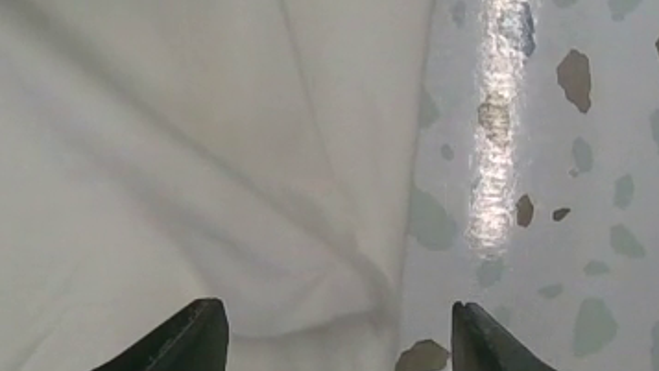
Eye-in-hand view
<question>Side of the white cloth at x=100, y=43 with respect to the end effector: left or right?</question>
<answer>Left.</answer>
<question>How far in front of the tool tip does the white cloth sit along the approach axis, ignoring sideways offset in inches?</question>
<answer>Around 4.3 in.</answer>
